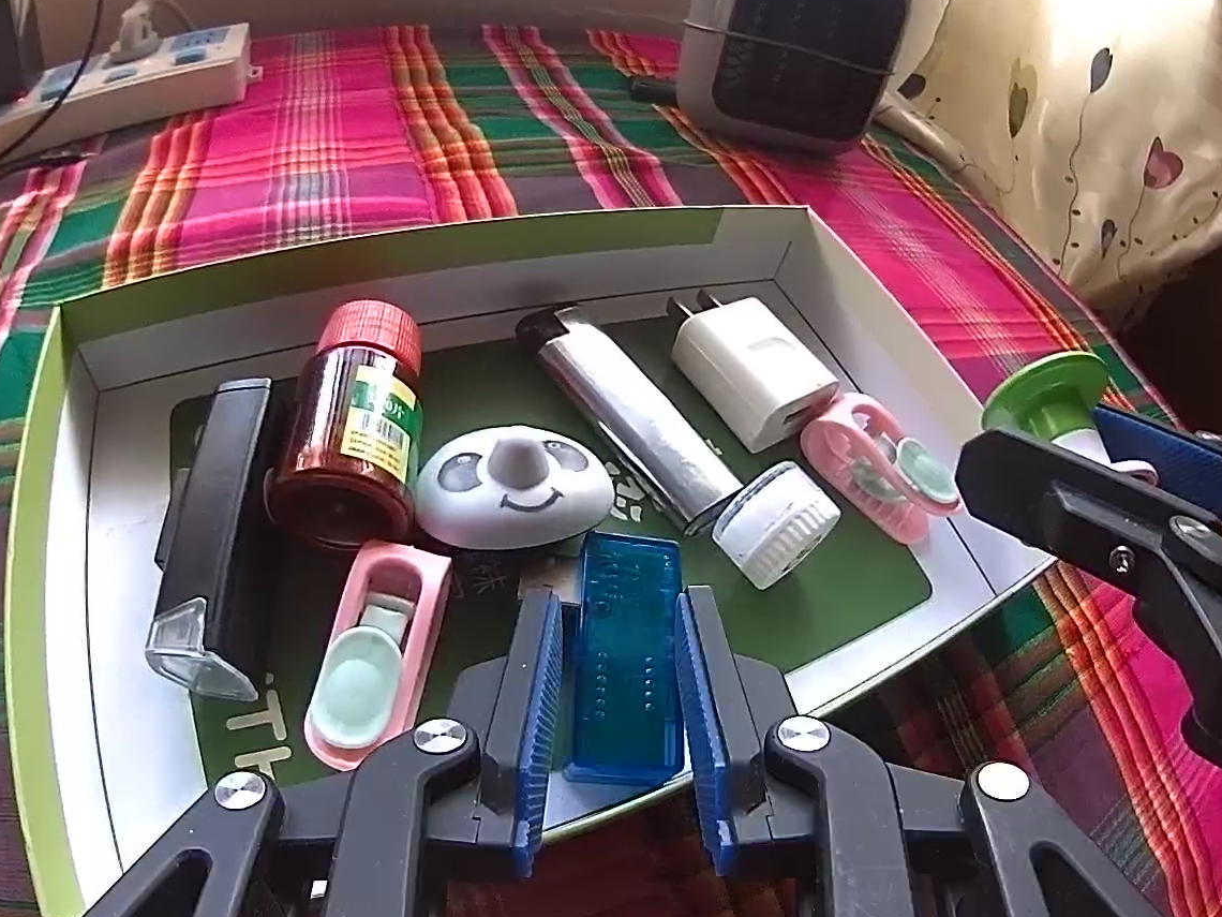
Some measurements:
| width across the white charger located at (753,370) | 46 mm. |
| dist the white charger located at (753,370) to the red cap located at (384,326) | 97 mm. |
| camera-to-red cap distance | 149 mm. |
